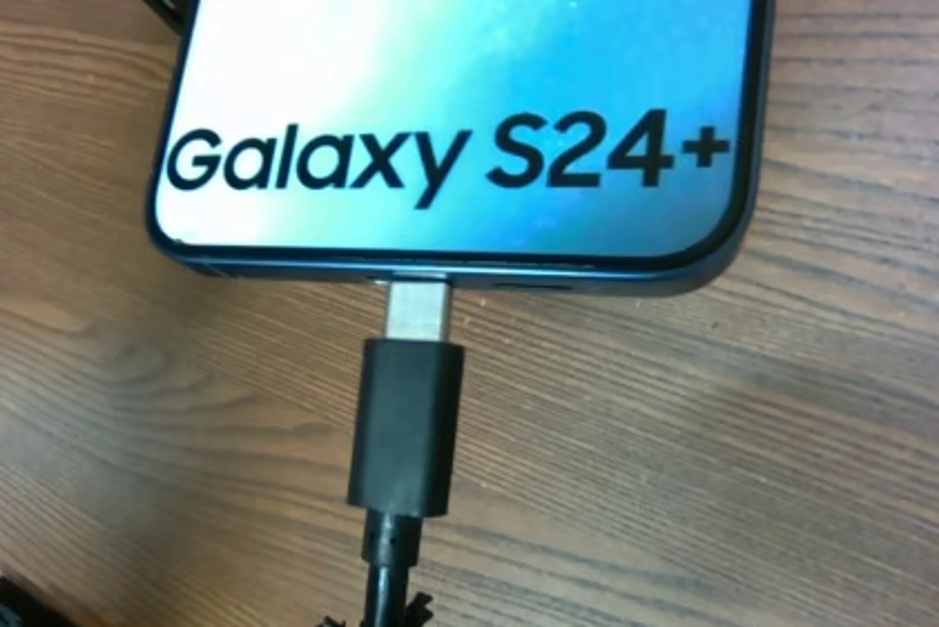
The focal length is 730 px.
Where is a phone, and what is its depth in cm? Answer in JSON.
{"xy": [476, 143], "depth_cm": 8.3}
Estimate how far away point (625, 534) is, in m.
0.294
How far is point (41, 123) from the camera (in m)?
0.439
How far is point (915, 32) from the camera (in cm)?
22.9
